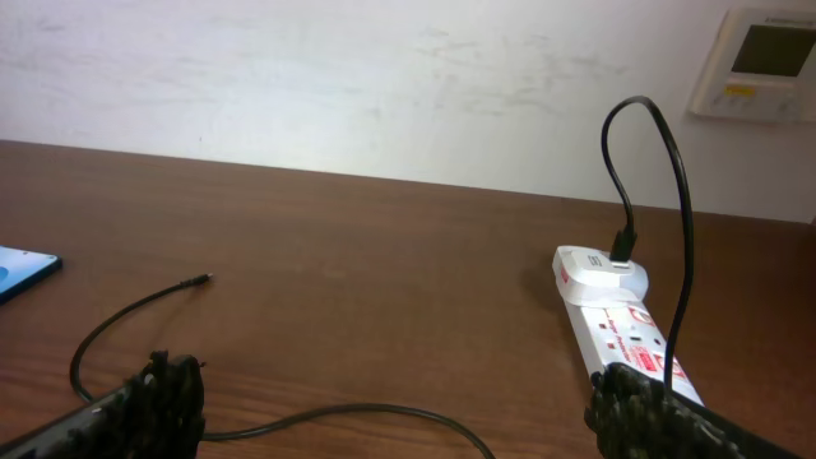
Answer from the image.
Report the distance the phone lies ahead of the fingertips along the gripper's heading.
248 mm.
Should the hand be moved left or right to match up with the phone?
Left.
